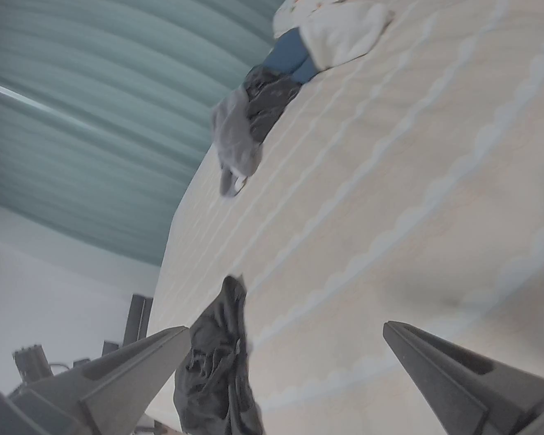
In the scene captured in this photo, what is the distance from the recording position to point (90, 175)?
1631 mm

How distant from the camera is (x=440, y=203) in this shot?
0.409 ft

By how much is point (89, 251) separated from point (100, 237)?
0.863 feet

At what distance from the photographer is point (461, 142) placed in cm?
11.9

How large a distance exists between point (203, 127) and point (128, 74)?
2.288 ft

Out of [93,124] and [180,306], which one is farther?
[93,124]

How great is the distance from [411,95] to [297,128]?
0.211 metres

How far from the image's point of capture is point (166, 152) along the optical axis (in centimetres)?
164.7

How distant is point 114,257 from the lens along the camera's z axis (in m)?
2.332

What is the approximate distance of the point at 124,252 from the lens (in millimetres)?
2383

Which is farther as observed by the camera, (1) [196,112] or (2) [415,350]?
(1) [196,112]

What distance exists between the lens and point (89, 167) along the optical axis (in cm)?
157.7

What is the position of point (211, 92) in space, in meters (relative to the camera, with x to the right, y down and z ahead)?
(-0.437, -0.900, 1.385)

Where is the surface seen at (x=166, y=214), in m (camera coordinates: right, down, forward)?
(-1.102, -0.031, 2.101)

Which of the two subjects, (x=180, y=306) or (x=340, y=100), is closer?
(x=340, y=100)

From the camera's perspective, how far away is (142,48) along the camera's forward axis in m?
1.078

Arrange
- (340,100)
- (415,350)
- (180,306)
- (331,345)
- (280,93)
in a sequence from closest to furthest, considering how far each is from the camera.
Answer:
(415,350) < (331,345) < (340,100) < (280,93) < (180,306)

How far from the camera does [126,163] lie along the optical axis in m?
1.640

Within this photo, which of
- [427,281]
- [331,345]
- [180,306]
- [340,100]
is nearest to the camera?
[427,281]

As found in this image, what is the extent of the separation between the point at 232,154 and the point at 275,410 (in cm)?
43.9

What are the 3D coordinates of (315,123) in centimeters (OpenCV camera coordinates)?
(6.7, -14.7, 31.4)

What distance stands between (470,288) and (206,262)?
0.514 m

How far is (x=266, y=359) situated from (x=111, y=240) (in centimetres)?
278.1
